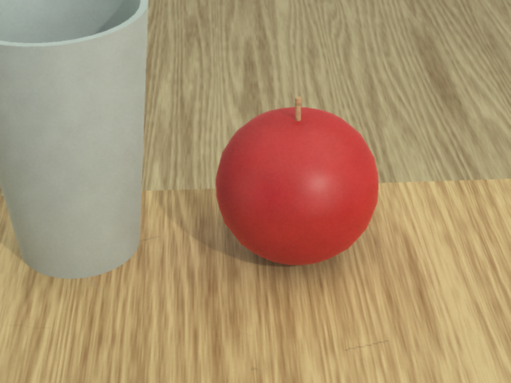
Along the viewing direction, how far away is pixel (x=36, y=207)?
16.2 inches.
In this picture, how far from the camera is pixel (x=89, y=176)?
15.9 inches.
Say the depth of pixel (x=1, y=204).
19.1 inches.
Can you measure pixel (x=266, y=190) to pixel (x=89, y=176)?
2.8 inches.
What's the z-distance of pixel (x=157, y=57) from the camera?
99.0 inches.
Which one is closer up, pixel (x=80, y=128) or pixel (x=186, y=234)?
Pixel (x=80, y=128).
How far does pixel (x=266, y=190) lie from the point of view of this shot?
15.9 inches.
